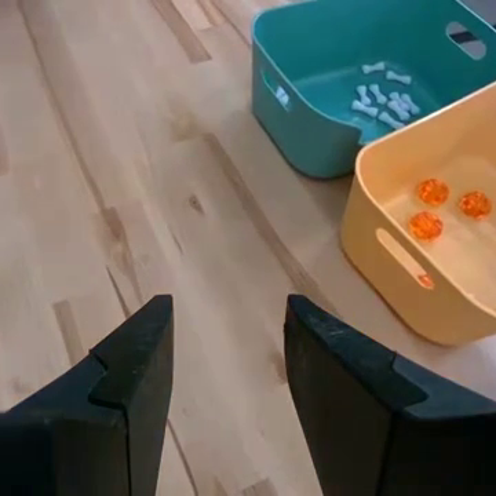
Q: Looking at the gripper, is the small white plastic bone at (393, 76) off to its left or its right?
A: right
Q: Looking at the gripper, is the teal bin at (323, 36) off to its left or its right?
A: right
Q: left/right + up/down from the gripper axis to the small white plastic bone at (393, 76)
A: right: 189 mm and up: 59 mm
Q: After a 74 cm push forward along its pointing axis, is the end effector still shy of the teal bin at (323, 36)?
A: nope
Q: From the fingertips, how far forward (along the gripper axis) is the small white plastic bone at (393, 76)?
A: 386 mm
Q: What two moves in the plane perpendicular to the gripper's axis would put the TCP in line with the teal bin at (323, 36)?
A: right: 108 mm and up: 94 mm
